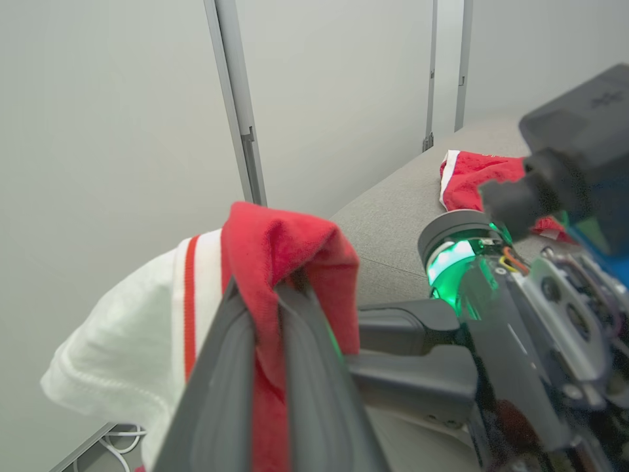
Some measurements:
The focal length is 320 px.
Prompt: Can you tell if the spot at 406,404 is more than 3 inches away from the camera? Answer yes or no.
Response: yes

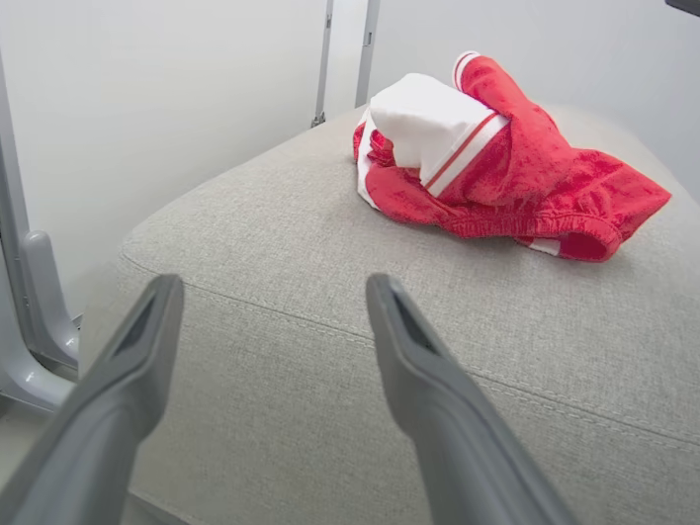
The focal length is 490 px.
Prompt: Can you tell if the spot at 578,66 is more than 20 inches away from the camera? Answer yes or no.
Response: yes

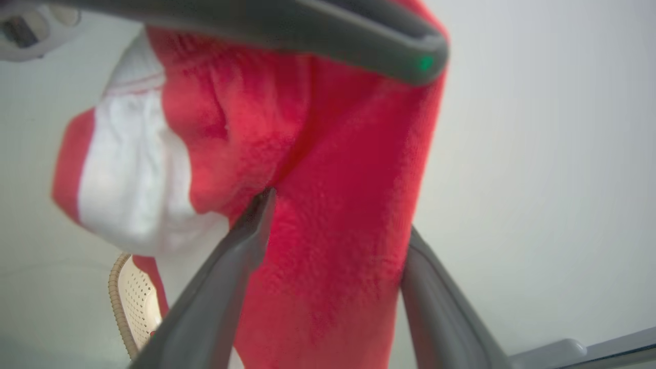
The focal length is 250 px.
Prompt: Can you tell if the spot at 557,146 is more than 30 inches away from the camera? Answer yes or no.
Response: no

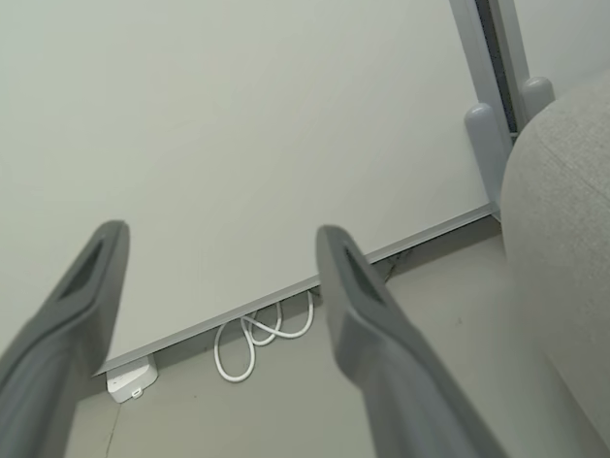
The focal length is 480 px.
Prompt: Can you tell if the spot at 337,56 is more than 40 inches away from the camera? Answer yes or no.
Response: no

